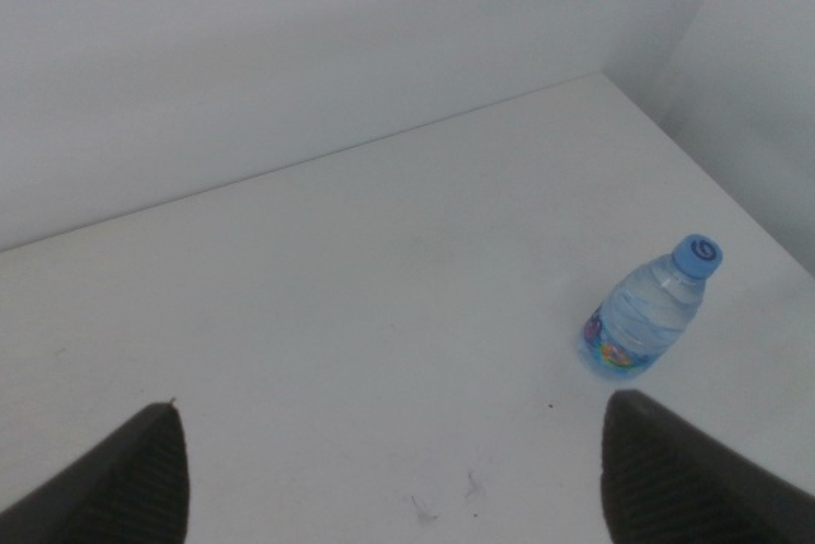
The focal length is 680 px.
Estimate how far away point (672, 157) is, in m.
0.804
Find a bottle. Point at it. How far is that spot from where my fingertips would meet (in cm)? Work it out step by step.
Where the fingertips would meet: pixel (392, 450), depth ≈ 11.9 cm
Bottle: pixel (636, 325), depth ≈ 54.3 cm
Forward = object depth - fingertip depth = 54.3 - 11.9 = 42.4 cm
Right of the fingertips ≈ 20.7 cm
Down from the fingertips ≈ 1.1 cm
Distance = √(forward² + right² + down²) = √(42.4² + 20.7² + 1.1²) = 47.2 cm
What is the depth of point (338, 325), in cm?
62.7
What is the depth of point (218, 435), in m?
0.545
